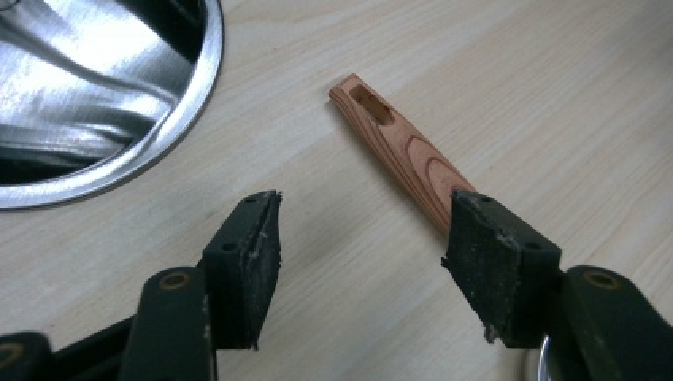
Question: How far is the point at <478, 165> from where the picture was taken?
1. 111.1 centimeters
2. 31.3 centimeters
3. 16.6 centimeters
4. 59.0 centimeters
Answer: 3.

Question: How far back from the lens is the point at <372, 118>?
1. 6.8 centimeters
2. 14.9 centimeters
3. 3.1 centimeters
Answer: 2.

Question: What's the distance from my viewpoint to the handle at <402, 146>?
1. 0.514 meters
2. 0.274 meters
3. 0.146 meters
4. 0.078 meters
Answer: 3.

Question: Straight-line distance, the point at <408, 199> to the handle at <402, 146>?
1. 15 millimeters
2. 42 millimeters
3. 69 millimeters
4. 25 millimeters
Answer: 4.

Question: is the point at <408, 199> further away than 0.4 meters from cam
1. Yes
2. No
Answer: 2.

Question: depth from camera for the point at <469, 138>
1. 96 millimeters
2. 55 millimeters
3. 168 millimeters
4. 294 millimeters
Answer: 3.

